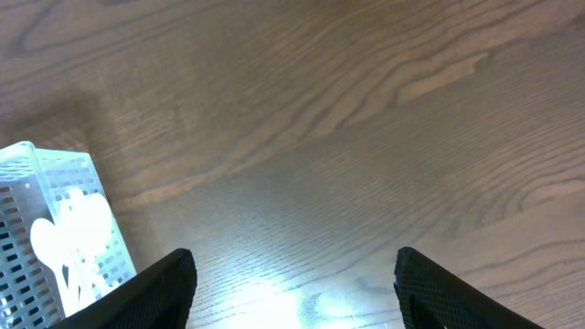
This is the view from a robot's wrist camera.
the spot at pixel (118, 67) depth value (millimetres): 364
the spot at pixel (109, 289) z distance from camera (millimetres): 327
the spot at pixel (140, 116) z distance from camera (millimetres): 367
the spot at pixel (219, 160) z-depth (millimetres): 366
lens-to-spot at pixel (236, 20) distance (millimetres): 357
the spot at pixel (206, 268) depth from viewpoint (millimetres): 373
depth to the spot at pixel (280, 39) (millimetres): 357
